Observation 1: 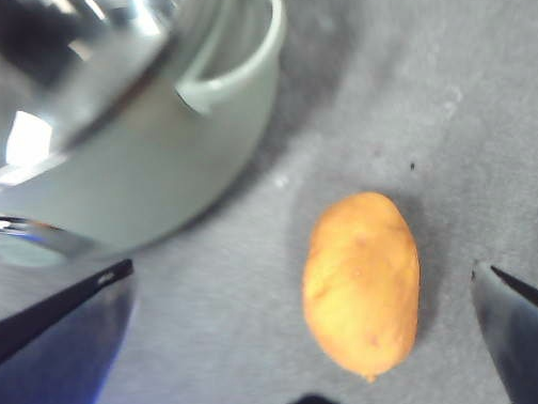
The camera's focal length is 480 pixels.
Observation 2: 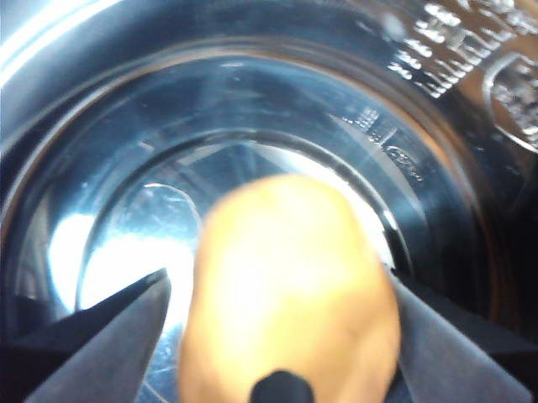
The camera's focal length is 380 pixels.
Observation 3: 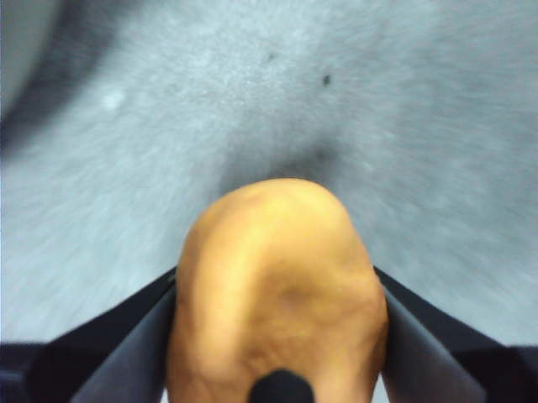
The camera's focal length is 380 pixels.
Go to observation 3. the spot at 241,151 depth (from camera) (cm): 16
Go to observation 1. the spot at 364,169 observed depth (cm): 31
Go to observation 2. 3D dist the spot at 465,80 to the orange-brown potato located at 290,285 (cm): 7
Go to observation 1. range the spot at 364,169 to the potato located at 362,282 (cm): 10
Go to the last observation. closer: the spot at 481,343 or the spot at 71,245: spot at 481,343
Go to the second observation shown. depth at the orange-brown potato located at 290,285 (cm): 8
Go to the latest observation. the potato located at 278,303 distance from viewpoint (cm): 8
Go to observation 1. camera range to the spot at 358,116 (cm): 32
